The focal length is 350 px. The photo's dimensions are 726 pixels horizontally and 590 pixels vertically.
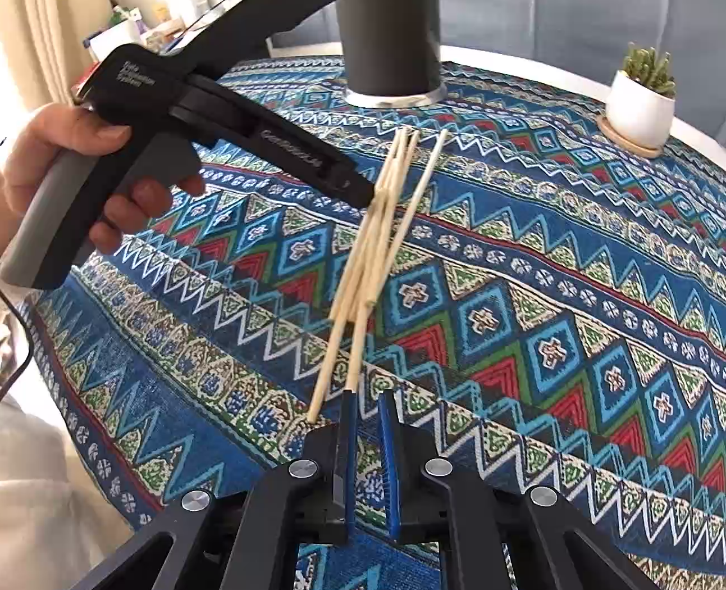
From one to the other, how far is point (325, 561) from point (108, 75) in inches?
7.82

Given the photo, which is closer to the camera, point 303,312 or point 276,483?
point 276,483

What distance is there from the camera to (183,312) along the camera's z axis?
181 millimetres

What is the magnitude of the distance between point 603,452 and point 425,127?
273 mm

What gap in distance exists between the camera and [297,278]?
18.6 cm

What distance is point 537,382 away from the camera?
5.37 inches

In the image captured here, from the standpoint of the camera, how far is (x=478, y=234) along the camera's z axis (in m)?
0.194

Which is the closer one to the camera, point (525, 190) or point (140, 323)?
point (140, 323)

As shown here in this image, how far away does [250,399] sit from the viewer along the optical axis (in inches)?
5.71

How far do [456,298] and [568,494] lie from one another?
10.7 cm

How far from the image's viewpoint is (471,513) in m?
0.058

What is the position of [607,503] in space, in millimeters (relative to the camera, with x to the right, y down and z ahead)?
(104, 85, 97)

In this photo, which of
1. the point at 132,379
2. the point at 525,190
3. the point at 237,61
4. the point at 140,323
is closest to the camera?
the point at 237,61

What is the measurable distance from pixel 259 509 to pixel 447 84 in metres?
0.439

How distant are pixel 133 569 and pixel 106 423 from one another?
0.455ft

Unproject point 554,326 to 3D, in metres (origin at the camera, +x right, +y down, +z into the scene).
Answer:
(0.095, 0.015, 0.153)

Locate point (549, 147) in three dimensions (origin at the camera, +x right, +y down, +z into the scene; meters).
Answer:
(0.165, -0.133, 0.255)

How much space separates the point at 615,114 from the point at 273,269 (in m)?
0.367

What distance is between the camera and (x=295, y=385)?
0.484 ft

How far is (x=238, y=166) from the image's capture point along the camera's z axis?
0.899 feet

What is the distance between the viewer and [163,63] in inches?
3.69

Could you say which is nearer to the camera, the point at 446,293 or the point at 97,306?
the point at 446,293

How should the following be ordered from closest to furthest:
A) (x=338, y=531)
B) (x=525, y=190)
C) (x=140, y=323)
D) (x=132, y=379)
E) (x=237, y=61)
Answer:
(x=338, y=531) → (x=237, y=61) → (x=132, y=379) → (x=140, y=323) → (x=525, y=190)
